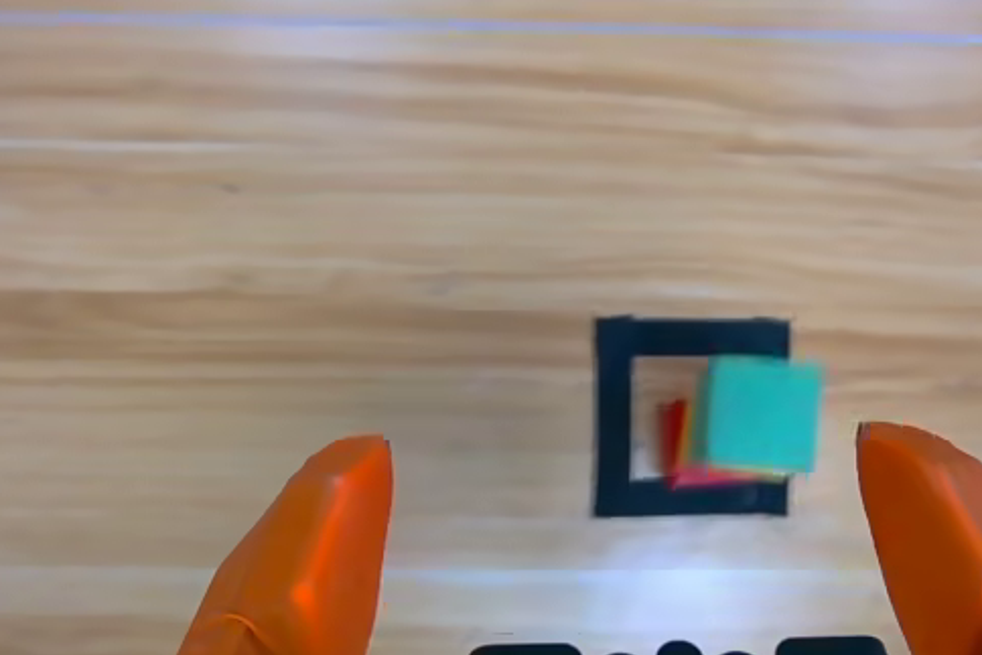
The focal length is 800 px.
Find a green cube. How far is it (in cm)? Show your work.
Position in the image: (755, 412)
Edge pixels: (750, 471), (762, 358)
Apparent span = √((762 - 750)² + (471 - 358)²) = 114 px
Physical span ≈ 4.6 cm
Distance = focal length × physical span / apparent span = 800 × 4.6 / 114 = 32.3 cm
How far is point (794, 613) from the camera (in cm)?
40.6
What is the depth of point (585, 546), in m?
0.405
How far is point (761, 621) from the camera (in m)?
0.406
